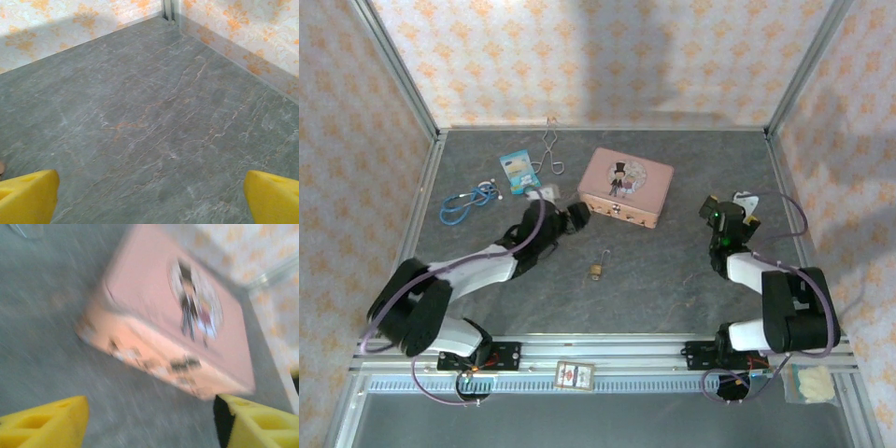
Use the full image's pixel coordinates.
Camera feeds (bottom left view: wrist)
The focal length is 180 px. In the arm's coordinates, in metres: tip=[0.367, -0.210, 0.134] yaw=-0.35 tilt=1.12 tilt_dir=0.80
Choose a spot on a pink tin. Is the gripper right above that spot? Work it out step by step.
Pink tin: at (177, 317)
Spot straight below the gripper: (70, 421)
Offset right in the picture: about 0.068 m
Offset up in the picture: about 0.103 m
Picture right, in the arm's axes = (cos(yaw), sin(yaw)) = (cos(-0.35), sin(-0.35)) = (0.939, -0.343)
Picture up, in the arm's axes = (-sin(yaw), cos(yaw)) = (0.343, 0.939)
Move = offset right * picture right + offset up * picture up = 0.068 * (0.939, -0.343) + 0.103 * (0.343, 0.939) = (0.099, 0.073) m
Goal = tip + move = (0.367, -0.210) + (0.099, 0.073) = (0.466, -0.137) m
Length of the move = sqrt(0.099^2 + 0.073^2) = 0.123 m
Lined up (within 0.02 m)? 0.123 >= 0.02, so no
